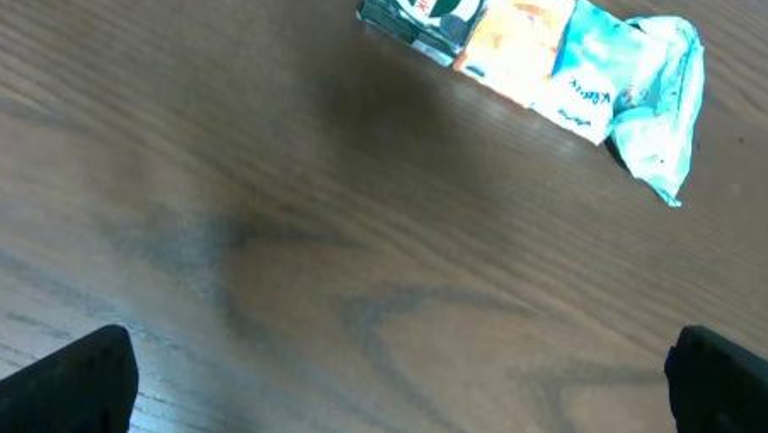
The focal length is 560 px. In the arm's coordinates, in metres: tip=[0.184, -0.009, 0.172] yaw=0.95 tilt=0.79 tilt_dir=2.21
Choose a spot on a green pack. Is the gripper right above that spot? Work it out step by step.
Green pack: pixel (421, 0)
Going straight down, the gripper lands at: (281, 337)
Error right in the image: about 0.062 m
Error up in the image: about 0.177 m
Image right, in the arm's axes = (cos(yaw), sin(yaw)) = (cos(0.95), sin(0.95)) = (0.582, 0.813)
Image up, in the arm's axes = (-sin(yaw), cos(yaw)) = (-0.813, 0.582)
Move = error right * image right + error up * image up = 0.062 * (0.582, 0.813) + 0.177 * (-0.813, 0.582) = (-0.108, 0.153) m
Target = tip + move = (0.184, -0.009) + (-0.108, 0.153) = (0.076, 0.144) m
Distance to move = sqrt((-0.108)^2 + 0.153^2) = 0.187 m
Lined up (within 0.02 m)? 0.187 >= 0.02, so no
